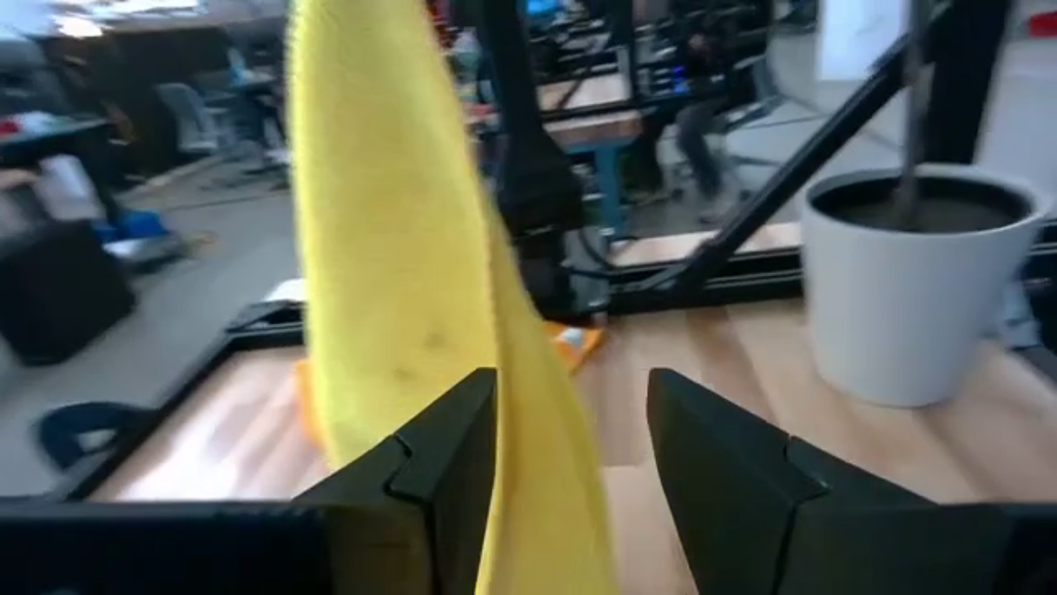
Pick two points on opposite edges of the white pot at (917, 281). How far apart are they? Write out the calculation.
Real size ≈ 17.3 cm
Edge pixels: (929, 166), (929, 404)
Apparent size = 404 - 166 = 238 px
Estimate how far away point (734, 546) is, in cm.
7.2
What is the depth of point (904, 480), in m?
0.323
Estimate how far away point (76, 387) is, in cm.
233.0
